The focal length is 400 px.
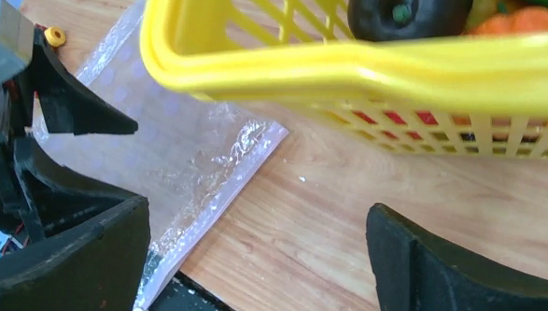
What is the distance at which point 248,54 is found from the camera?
4.85 inches

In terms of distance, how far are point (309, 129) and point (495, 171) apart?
0.159 m

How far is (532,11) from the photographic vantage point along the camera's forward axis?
180 millimetres

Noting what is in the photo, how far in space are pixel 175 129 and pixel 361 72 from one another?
1.231 ft

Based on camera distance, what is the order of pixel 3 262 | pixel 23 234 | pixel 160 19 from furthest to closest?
pixel 23 234 > pixel 160 19 > pixel 3 262

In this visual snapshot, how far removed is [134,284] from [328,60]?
0.095m

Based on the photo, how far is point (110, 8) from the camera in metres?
0.562

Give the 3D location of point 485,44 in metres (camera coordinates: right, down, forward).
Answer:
(0.051, -0.027, 0.096)

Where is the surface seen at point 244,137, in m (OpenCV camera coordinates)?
(-0.031, -0.018, 0.410)

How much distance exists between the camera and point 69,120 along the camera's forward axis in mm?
347

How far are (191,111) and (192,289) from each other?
0.190m

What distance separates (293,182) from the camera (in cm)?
37.3

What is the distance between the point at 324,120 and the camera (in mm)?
225

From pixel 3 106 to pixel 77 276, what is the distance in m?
0.210

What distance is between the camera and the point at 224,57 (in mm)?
127

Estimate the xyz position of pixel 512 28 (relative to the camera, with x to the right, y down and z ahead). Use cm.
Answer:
(11.0, -5.8, 18.3)

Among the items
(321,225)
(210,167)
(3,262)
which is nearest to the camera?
(3,262)

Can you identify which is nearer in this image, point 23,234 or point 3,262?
point 3,262

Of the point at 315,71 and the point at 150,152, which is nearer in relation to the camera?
the point at 315,71

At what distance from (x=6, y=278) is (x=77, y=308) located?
24 millimetres

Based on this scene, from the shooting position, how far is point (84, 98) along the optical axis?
336mm

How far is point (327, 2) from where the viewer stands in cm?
24.8

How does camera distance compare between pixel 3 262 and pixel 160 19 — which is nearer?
pixel 3 262
